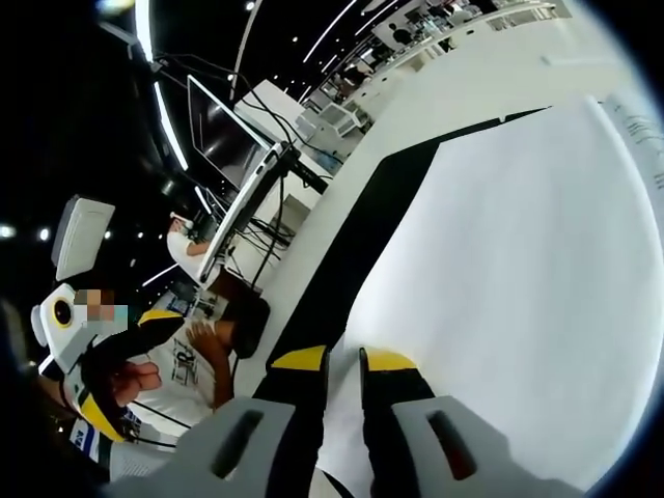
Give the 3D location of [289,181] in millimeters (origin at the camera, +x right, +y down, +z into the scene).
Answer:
(-442, -633, 1787)

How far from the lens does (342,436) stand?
0.317 ft

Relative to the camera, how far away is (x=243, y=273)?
160.6 centimetres

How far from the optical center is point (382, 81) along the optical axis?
1808mm

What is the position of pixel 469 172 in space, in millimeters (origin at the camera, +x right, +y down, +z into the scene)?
(100, -64, 142)

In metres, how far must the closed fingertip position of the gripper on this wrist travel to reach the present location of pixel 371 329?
0.02

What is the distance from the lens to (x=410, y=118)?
32.0 cm

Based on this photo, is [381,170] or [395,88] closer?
[381,170]

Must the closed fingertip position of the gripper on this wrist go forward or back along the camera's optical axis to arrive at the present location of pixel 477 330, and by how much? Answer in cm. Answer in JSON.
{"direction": "back", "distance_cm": 4.4}

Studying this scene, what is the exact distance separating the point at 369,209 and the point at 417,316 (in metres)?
0.15

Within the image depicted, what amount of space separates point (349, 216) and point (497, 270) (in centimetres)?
20.3

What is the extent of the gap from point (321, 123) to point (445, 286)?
348.9cm

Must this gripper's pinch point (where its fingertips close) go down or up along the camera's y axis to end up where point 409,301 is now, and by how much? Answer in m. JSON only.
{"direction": "up", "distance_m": 0.033}

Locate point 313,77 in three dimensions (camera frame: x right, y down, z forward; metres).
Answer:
(-0.638, -4.141, 3.866)

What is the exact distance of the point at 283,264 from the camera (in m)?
0.37

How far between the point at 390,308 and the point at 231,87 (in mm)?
4543

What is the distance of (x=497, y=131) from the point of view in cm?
13.4

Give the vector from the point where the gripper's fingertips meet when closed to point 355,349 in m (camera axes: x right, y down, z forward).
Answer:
(0.005, 0.001, 0.011)

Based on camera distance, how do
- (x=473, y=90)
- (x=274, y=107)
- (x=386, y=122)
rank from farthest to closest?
(x=274, y=107)
(x=386, y=122)
(x=473, y=90)

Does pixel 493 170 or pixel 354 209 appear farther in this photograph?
pixel 354 209

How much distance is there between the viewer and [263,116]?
10.882ft

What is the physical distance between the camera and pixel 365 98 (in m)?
2.15

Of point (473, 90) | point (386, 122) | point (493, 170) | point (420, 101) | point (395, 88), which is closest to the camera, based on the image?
point (493, 170)

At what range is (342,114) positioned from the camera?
2.54 metres

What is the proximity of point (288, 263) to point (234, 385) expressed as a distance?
0.22 meters

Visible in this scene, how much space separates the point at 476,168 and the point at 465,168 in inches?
0.49

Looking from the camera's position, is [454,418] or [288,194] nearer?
[454,418]
